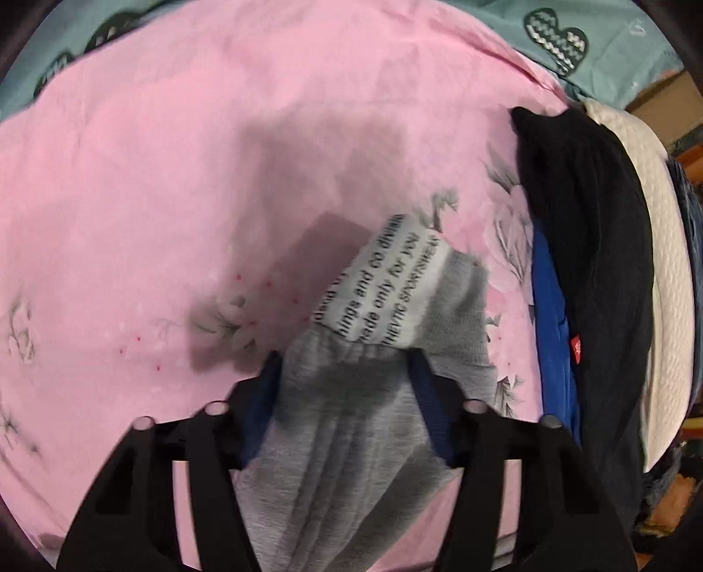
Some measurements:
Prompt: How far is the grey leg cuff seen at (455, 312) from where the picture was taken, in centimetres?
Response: That's 11.6 centimetres.

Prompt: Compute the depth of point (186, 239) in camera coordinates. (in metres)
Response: I'd say 0.106 metres.

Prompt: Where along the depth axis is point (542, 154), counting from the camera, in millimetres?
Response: The depth is 146 millimetres.

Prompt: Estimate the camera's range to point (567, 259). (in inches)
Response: Depth: 5.6 inches.

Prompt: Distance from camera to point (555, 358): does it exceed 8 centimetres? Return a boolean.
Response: true

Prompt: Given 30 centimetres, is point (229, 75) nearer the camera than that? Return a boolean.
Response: true

